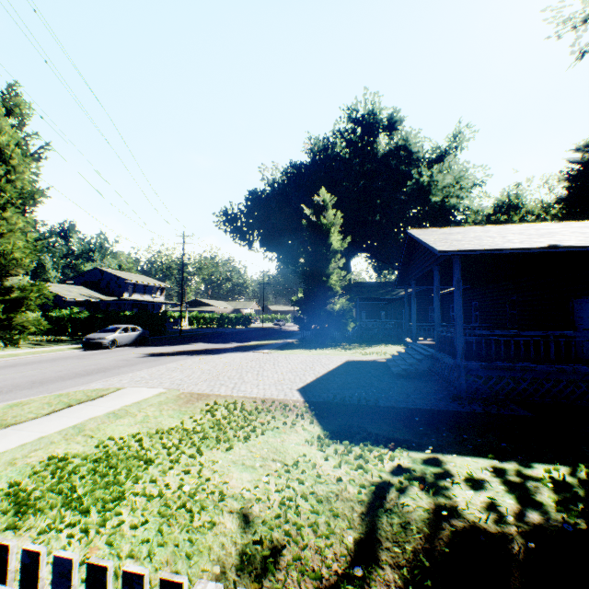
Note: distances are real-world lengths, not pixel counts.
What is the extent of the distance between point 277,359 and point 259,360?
1.07 meters

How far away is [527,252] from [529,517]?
738cm

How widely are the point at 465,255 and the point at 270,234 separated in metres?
41.9

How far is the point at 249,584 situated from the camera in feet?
10.9

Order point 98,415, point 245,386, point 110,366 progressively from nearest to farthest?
point 98,415, point 245,386, point 110,366

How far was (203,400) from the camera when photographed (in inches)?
335

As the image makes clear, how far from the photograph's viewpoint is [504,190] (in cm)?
5078

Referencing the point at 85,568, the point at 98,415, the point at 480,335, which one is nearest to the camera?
the point at 85,568

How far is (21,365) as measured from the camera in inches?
547

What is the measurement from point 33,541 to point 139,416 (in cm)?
394

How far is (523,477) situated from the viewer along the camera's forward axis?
460 centimetres

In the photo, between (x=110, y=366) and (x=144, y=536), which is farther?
(x=110, y=366)

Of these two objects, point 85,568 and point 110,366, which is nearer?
point 85,568

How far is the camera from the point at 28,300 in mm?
20109

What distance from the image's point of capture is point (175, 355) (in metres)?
17.7

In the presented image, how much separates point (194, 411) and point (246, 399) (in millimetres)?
1620

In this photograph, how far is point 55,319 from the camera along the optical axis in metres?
35.2

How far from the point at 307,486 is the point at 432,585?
1.86m

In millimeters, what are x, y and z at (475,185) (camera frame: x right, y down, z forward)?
(30070, -18134, 48969)

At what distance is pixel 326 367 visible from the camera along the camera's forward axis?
556 inches

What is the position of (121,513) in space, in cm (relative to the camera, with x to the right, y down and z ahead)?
(-220, 280, 376)

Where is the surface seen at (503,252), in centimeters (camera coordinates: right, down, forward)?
(612, -122, 860)

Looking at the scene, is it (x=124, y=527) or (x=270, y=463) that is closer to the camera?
(x=124, y=527)
